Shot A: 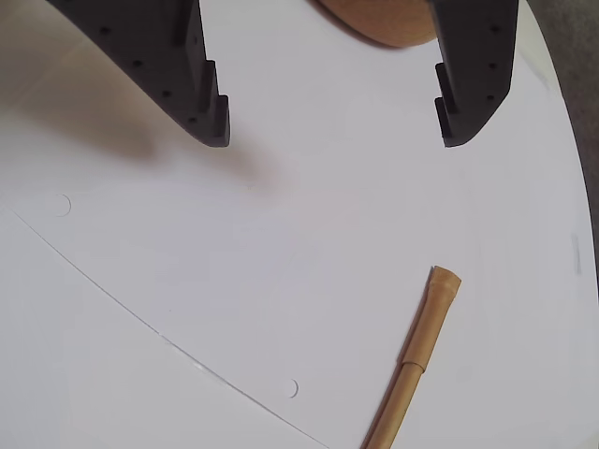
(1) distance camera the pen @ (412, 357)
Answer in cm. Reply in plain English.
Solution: The camera sees the pen @ (412, 357) at a depth of 18.8 cm.
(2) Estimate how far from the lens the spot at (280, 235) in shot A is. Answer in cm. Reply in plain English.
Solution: Measured from the camera, the spot at (280, 235) in shot A is 16.9 cm away.
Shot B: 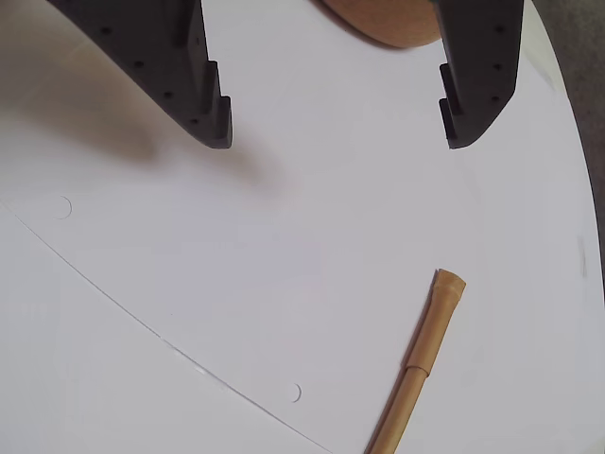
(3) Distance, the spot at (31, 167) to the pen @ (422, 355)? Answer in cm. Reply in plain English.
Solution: Between the spot at (31, 167) and the pen @ (422, 355), the distance is 28.4 cm.
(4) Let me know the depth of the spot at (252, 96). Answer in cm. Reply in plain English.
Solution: The estimated depth of the spot at (252, 96) from the camera is 18.0 cm.
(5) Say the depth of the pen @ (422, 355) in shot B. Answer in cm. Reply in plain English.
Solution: The camera sees the pen @ (422, 355) in shot B at a depth of 18.5 cm.
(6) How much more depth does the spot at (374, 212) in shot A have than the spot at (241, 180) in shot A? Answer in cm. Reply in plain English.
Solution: Along the optical axis, the spot at (374, 212) in shot A is offset behind the spot at (241, 180) in shot A by 4.1 cm.
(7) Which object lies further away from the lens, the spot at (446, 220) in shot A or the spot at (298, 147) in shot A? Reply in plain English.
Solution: Ranking the spot at (446, 220) in shot A and the spot at (298, 147) in shot A by depth, the farther comes out as the spot at (446, 220) in shot A.
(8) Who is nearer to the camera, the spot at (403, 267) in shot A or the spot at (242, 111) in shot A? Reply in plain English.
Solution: The nearer to the camera, of the spot at (403, 267) in shot A and the spot at (242, 111) in shot A, is the spot at (242, 111) in shot A.
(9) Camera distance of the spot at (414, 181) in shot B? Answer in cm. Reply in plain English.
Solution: From the lens, the spot at (414, 181) in shot B is about 23.0 cm away.
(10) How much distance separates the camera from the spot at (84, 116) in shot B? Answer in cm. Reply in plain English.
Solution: The camera depth at the spot at (84, 116) in shot B is 13.6 cm.
